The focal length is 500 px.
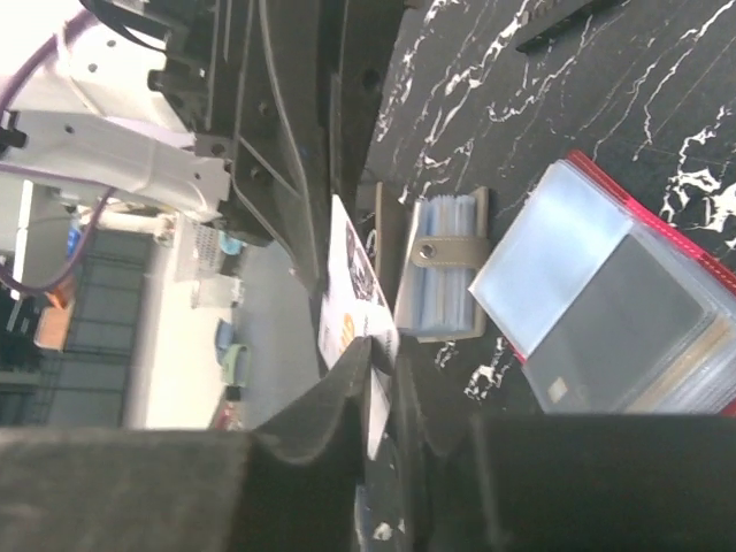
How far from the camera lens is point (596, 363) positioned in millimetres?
213

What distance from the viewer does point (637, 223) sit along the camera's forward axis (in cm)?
21.5

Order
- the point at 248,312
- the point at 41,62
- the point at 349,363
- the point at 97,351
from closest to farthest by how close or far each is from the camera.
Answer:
the point at 349,363
the point at 41,62
the point at 248,312
the point at 97,351

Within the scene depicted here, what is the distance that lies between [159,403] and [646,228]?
8.213 ft

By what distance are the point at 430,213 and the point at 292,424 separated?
276 mm

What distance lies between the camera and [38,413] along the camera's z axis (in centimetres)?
225.7

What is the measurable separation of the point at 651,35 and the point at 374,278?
0.697 ft

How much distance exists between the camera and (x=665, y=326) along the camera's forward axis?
18.7cm

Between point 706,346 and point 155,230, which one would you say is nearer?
point 706,346

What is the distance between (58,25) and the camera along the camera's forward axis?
1.079ft

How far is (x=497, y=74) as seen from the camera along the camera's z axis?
0.358 metres

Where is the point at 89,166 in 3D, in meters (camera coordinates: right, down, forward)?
(-0.255, -0.101, 0.467)

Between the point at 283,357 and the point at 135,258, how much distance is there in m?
2.457

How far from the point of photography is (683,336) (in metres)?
0.179

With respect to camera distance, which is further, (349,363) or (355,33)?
(355,33)

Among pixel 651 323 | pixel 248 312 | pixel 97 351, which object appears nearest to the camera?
pixel 651 323

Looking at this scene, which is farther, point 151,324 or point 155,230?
point 151,324

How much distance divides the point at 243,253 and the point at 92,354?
1.744 m

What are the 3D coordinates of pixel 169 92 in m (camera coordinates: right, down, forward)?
(-0.120, -0.111, 0.308)

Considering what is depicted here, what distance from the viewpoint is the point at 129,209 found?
5.227 feet

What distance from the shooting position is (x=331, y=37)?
0.180 metres

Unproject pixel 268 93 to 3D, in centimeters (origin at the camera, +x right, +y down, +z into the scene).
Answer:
(-3.9, -7.2, 20.1)

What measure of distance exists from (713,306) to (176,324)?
2674mm
